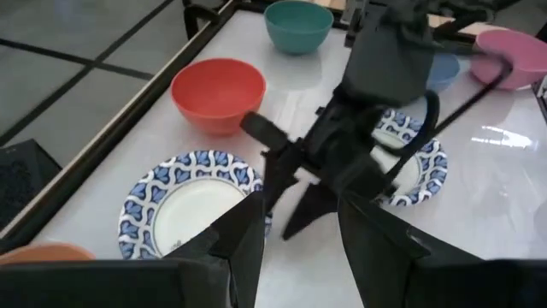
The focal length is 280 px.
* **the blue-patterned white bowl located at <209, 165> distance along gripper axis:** 27.8 centimetres
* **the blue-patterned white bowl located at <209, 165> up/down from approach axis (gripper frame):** 9.4 centimetres down
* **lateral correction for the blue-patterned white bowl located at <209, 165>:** left
